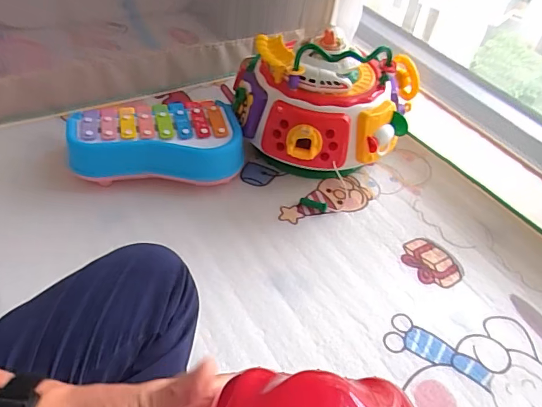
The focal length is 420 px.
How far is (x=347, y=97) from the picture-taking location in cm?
77.8

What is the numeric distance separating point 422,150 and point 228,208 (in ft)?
1.528

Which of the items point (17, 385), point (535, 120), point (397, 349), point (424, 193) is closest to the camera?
point (17, 385)

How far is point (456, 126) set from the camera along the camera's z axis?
87.6 cm

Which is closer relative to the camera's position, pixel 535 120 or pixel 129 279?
pixel 129 279

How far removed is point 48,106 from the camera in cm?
82.4

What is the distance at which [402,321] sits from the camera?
2.133 ft

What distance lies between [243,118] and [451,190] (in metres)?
0.446

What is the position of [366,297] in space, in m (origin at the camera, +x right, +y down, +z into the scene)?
(0.154, 0.151, 0.679)

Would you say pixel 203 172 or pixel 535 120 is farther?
pixel 535 120

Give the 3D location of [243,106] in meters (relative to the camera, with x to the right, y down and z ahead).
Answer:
(-0.053, -0.188, 0.819)

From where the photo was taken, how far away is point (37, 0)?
1.199 meters

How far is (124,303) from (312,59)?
56.3 cm

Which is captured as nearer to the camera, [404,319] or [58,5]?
[404,319]

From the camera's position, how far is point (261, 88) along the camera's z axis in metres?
0.789

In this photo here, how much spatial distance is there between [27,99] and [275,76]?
47.5 cm

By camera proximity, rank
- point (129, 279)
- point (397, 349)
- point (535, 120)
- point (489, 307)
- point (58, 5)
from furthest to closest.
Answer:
point (58, 5) → point (535, 120) → point (489, 307) → point (397, 349) → point (129, 279)

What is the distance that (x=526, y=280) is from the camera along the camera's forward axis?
0.723m

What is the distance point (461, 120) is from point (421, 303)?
16.22 inches

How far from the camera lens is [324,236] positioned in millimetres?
764

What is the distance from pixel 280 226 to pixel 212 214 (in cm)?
12.5

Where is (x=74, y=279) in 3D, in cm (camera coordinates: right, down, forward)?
(-21.1, 8.1, 45.2)

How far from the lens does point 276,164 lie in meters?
0.891
